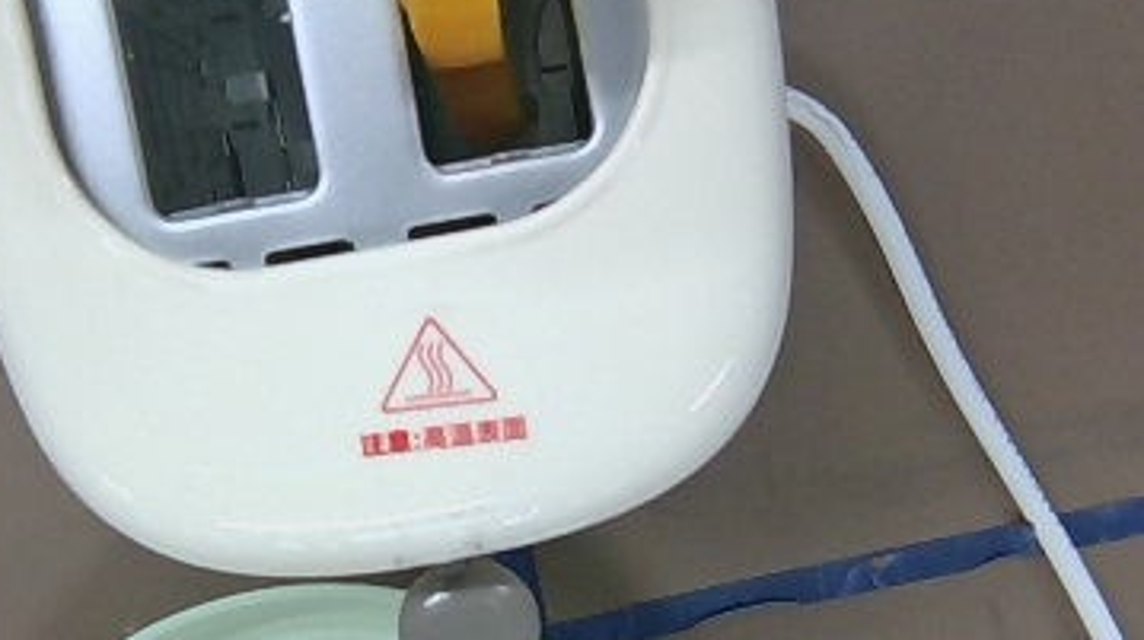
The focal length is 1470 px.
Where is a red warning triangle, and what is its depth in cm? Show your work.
Position in the image: (434, 380)
Endpoints: (432, 319), (441, 404)
Size in pixels = √((441 − 432)² + (404 − 319)²) = 85 px
True size ≈ 1.3 cm
Depth = focal length × true size / size in pixels = 1470 × 1.3 / 85 = 22.5 cm
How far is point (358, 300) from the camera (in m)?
0.222
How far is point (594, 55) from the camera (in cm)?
22.0
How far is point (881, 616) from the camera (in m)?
0.386
